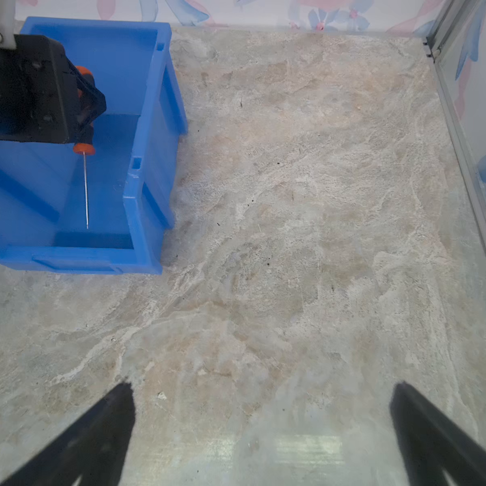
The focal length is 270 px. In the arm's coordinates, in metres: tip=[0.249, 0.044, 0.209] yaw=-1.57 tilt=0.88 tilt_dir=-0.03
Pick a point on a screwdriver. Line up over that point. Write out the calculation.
Screwdriver: at (86, 185)
Where the gripper would land: (258, 378)
Offset right in the image ≈ -0.215 m
Offset up in the image ≈ 0.206 m
Image right, in the arm's axes = (cos(yaw), sin(yaw)) = (cos(-1.57), sin(-1.57)) = (0.001, -1.000)
Image up, in the arm's axes = (-sin(yaw), cos(yaw)) = (1.000, 0.001)
Move = offset right · image right + offset up · image up = -0.215 · (0.001, -1.000) + 0.206 · (1.000, 0.001) = (0.206, 0.215) m
New position = tip + move = (0.249, 0.044) + (0.206, 0.215) = (0.455, 0.259) m
Distance to move = √(0.206² + 0.215²) = 0.298 m
Lined up already (within 0.02 m)? 0.298 ≥ 0.02, so no
